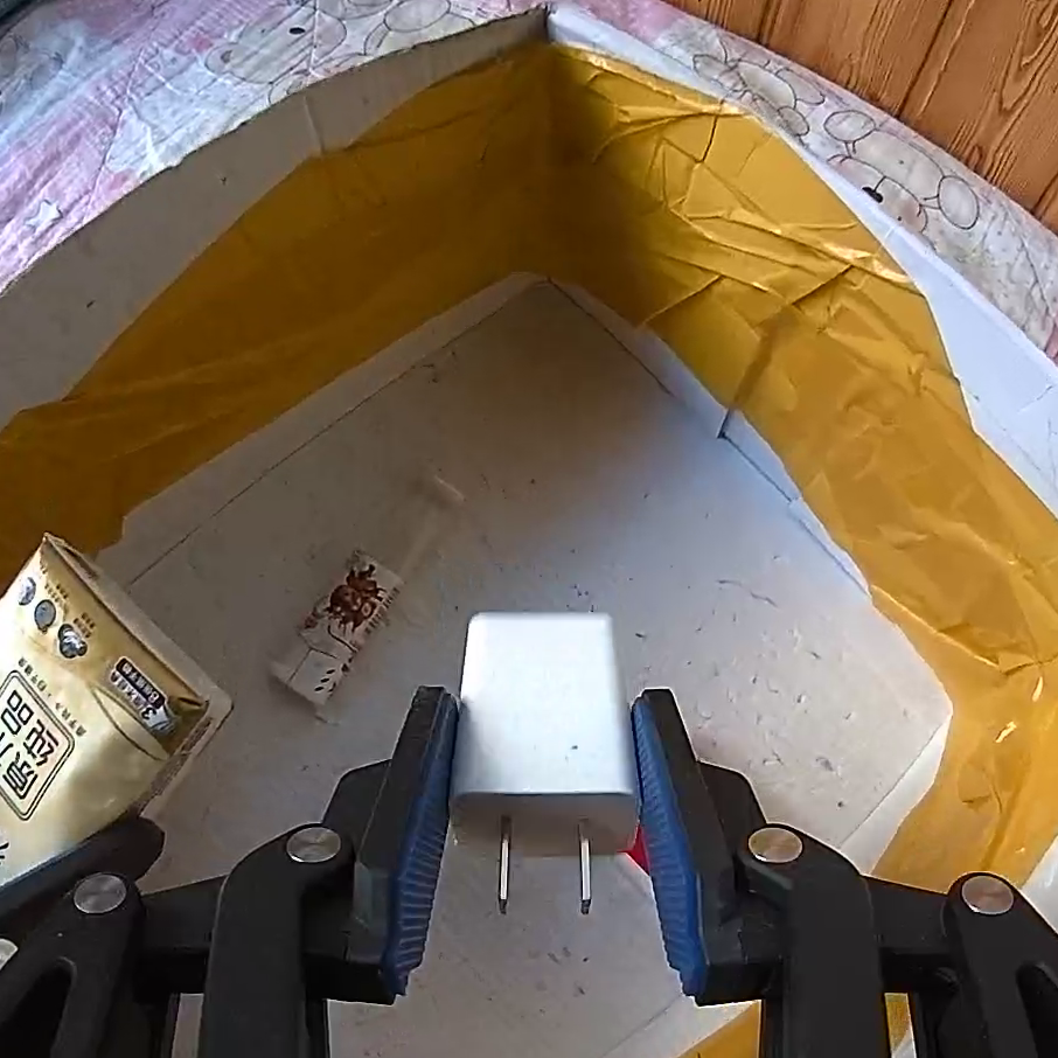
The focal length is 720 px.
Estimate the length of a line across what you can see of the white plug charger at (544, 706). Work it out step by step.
Real span ≈ 4.2 cm
Edges: (544, 614), (544, 856)
Span in pixels = 856 - 614 = 242 px
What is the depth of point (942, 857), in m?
0.14
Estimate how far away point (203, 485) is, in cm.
21.3
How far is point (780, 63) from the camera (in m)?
0.31
